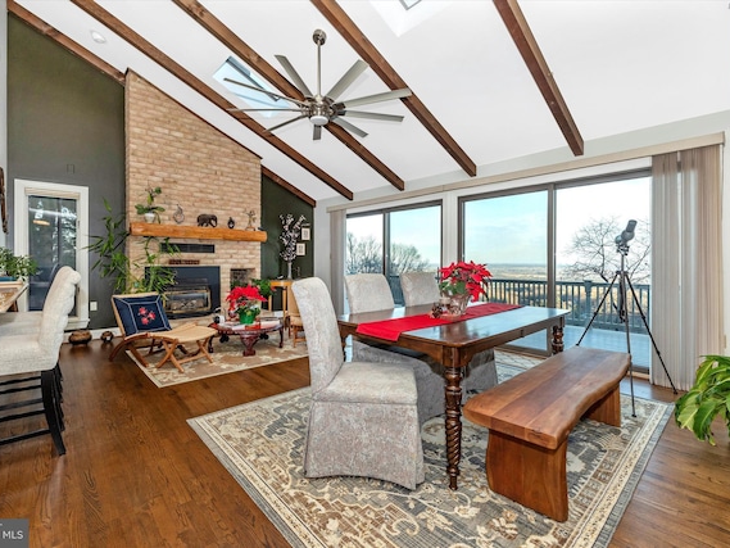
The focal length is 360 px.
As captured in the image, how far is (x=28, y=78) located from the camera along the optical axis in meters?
4.55

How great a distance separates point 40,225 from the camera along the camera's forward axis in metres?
4.73

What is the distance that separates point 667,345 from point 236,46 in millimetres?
5189

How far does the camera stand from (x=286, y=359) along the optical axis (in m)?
4.07

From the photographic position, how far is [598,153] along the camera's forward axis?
12.7ft

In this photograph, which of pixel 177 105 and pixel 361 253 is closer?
pixel 177 105

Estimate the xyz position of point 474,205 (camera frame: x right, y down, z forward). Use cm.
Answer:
(152, -96, 507)

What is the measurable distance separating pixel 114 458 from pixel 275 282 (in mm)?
4801

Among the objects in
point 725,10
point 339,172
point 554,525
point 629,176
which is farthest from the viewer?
point 339,172

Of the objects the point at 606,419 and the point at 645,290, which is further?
the point at 645,290

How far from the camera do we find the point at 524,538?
1.49m

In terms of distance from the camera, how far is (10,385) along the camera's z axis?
3113 mm

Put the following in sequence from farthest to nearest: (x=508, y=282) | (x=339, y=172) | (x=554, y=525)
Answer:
(x=339, y=172) > (x=508, y=282) > (x=554, y=525)

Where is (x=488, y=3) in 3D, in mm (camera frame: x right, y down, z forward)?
(947, -2095, 2802)

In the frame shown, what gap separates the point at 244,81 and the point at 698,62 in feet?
14.8

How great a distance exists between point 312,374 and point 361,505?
640 mm

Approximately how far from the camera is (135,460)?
6.46ft

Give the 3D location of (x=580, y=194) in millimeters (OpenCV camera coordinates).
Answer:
(2449, -910, 4179)

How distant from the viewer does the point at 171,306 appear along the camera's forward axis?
17.8ft

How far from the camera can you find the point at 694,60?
2.92 m

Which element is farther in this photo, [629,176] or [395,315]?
[629,176]

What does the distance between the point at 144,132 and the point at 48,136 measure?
1174 mm

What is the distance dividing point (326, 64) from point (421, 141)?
1548 mm
